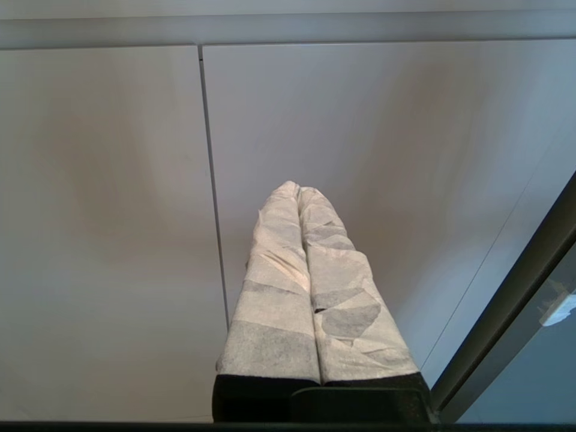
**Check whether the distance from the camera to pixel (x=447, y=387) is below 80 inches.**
yes

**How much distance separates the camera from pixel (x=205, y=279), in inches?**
Around 25.4 inches.

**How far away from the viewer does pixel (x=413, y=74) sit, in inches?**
Its depth is about 17.9 inches.

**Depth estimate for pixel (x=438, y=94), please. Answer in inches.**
Somewhere near 18.9 inches.

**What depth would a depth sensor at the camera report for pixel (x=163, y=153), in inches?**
18.4 inches or so.

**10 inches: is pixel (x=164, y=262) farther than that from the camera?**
yes

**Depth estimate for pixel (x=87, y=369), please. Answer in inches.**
31.1 inches from the camera.

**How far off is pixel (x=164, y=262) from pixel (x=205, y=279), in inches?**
3.1 inches or so.

